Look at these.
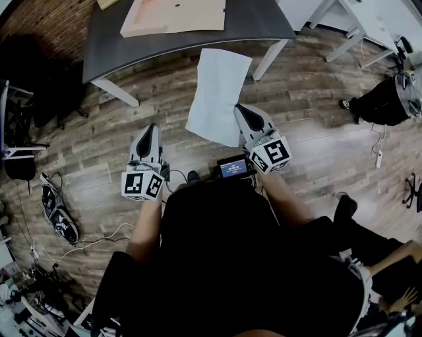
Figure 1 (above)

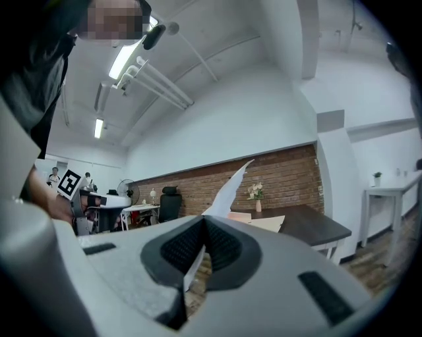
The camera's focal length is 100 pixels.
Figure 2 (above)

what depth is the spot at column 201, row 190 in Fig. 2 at 161 cm.
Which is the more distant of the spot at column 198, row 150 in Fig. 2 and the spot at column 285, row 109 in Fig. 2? The spot at column 198, row 150 in Fig. 2.
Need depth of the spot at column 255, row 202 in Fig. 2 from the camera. 115 cm.
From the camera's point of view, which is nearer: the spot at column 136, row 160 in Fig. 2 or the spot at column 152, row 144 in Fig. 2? The spot at column 152, row 144 in Fig. 2.
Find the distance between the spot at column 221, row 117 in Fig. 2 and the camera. 144 cm.
